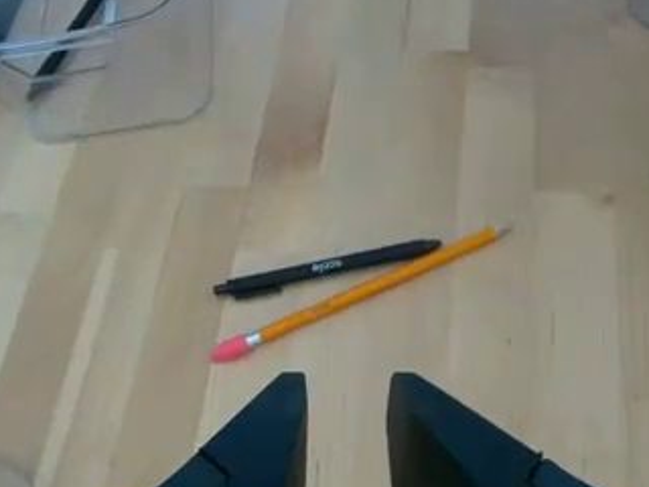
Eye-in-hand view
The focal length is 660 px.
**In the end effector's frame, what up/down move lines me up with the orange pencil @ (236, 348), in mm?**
The TCP, moving up or down in the gripper's frame to center on the orange pencil @ (236, 348), needs to go 113 mm down.

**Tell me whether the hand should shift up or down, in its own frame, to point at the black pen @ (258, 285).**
In the gripper's frame, the vertical direction toward the black pen @ (258, 285) is down.

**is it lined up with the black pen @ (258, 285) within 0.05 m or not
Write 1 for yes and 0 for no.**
0

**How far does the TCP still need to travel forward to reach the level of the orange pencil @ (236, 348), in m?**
The forward offset of the orange pencil @ (236, 348) from the gripper's fingertips along the gripper's pointing direction is 0.271 m.

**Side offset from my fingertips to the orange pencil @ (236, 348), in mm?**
The lateral shift required before the jaws line up with the orange pencil @ (236, 348) is 44 mm to the left.

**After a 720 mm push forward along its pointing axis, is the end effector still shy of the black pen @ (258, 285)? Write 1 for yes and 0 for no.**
0

